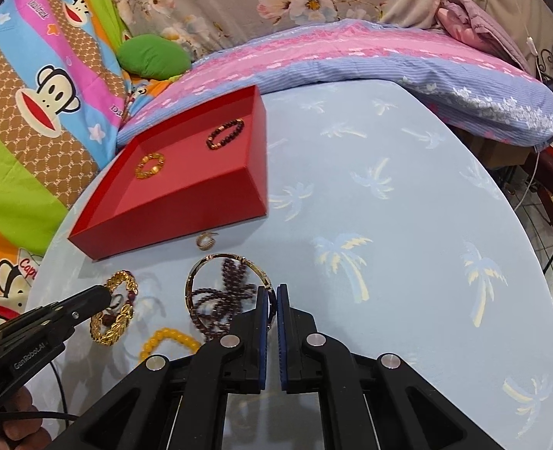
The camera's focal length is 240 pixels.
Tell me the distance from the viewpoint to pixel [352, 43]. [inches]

20.5 in

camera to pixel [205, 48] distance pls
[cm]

96.0 cm

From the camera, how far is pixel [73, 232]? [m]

0.215 m

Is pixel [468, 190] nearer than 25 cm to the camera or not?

yep

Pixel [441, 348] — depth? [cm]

9.7 cm

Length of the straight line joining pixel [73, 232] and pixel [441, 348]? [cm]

36.7 cm

